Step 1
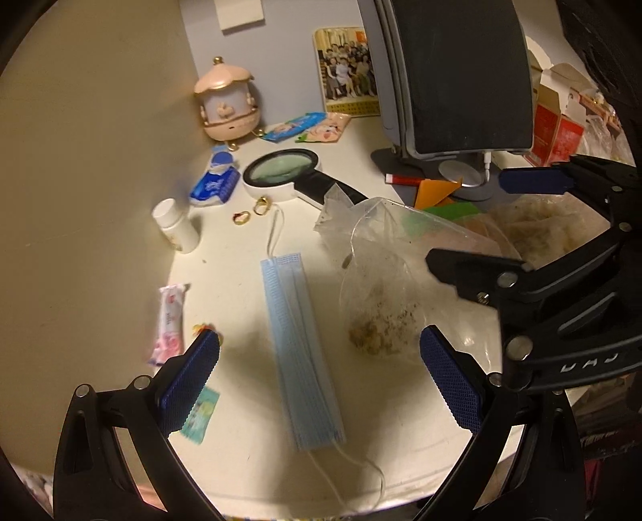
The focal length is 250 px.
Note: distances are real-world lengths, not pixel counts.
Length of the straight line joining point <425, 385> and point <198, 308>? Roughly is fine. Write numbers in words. Eight inches.
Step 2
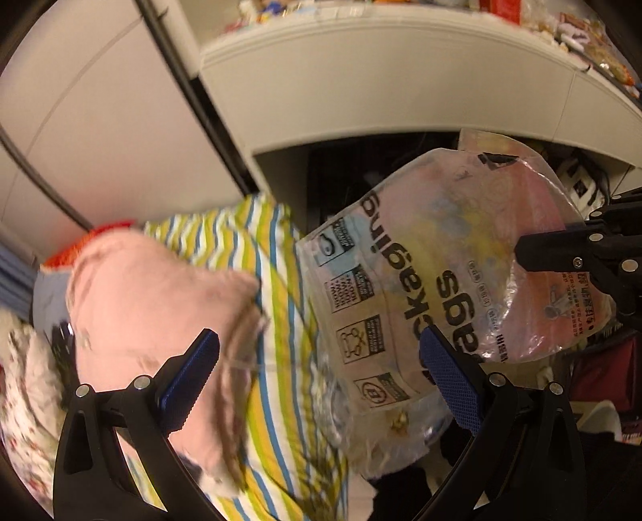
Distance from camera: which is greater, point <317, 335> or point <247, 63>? Point <317, 335>.
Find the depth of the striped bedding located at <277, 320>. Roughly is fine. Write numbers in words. Fifteen inches.
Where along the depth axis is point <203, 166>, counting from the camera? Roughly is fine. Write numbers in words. Eighteen inches.
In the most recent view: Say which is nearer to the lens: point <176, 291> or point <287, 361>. Point <176, 291>.
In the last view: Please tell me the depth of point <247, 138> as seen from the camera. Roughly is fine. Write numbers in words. Thirteen inches.
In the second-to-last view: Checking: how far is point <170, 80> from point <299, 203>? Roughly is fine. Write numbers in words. Twelve inches.
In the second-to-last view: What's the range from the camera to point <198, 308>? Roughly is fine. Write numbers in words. Eight inches.
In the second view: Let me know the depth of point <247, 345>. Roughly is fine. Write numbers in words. Twelve inches.
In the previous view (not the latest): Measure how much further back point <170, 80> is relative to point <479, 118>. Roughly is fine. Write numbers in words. Two inches.
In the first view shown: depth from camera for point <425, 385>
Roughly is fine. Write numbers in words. Six inches.
